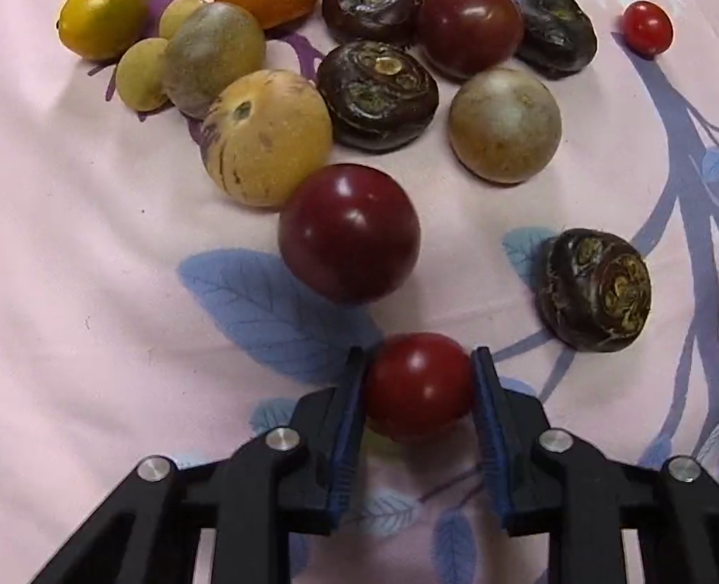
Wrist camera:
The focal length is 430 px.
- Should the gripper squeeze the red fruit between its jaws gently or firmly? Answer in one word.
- Gently
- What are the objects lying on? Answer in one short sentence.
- They are lying on a pale pink cloth printed with leaves and branches.
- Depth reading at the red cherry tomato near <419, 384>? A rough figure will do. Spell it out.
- Four inches
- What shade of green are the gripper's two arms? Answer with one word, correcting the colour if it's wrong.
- Black
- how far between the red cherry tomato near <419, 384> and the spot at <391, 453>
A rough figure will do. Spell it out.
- One inch
